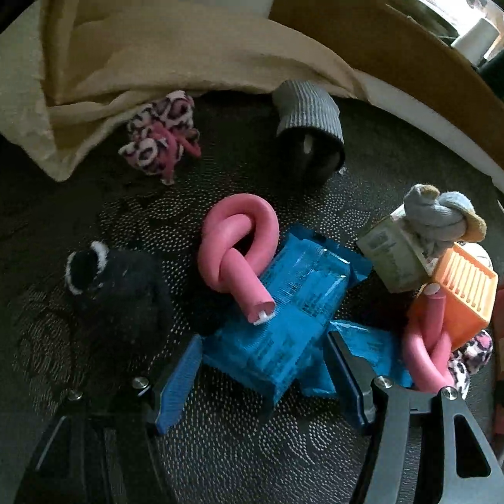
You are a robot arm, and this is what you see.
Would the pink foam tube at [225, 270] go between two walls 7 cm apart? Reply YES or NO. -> YES
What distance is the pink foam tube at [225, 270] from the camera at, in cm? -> Depth: 11.8 cm.
